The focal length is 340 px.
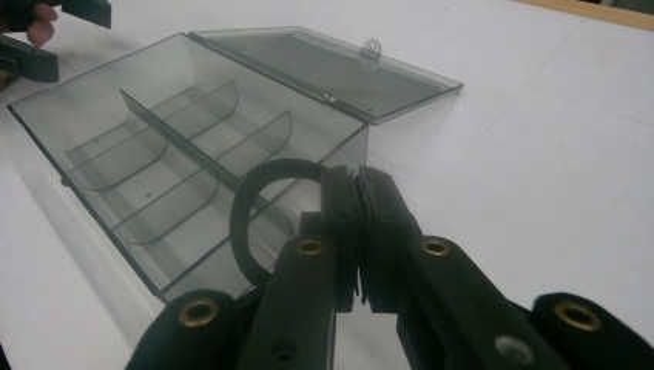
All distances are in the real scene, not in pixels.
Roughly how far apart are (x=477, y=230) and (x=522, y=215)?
0.094ft

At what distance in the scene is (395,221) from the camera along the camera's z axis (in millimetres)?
79

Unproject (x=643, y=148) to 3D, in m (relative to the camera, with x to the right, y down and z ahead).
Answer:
(0.202, -0.023, 0.212)

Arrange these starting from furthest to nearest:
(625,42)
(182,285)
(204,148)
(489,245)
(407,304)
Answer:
(625,42), (204,148), (489,245), (182,285), (407,304)

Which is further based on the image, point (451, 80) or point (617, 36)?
point (617, 36)

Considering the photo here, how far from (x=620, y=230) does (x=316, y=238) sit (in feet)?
0.609

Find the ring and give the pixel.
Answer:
(249, 208)

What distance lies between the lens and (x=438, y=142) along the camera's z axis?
0.735 feet

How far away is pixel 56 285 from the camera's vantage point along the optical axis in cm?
16.9

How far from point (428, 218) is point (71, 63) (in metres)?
0.358

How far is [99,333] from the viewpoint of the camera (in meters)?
0.153

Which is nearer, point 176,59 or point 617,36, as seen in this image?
point 176,59

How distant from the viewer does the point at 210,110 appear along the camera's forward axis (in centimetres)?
24.5

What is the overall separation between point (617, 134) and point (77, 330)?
13.07 inches

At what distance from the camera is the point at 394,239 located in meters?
0.077

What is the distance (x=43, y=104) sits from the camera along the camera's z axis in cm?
21.2

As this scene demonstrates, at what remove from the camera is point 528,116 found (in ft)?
0.781

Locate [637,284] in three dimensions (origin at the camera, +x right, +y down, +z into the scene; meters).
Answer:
(0.146, 0.047, 0.156)
